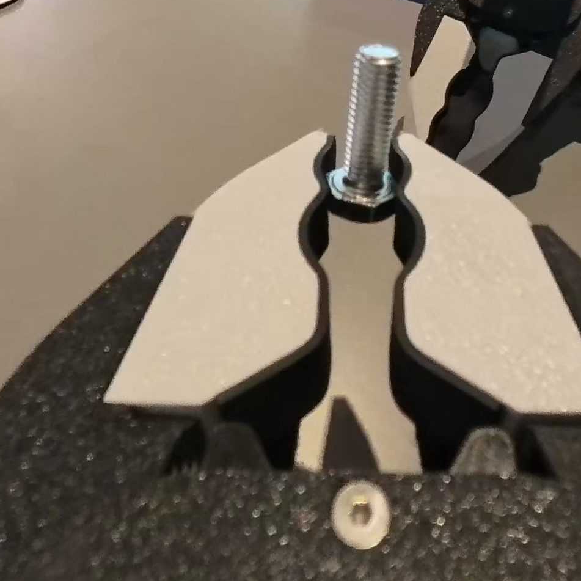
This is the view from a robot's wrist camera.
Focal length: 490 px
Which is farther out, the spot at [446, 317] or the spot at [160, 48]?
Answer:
the spot at [160, 48]
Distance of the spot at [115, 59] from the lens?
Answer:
~0.328 m
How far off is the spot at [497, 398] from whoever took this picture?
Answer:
~0.066 m
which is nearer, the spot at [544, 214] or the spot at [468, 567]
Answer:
the spot at [468, 567]
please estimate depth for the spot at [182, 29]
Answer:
~0.358 m
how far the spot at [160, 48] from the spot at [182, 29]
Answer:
~0.033 m
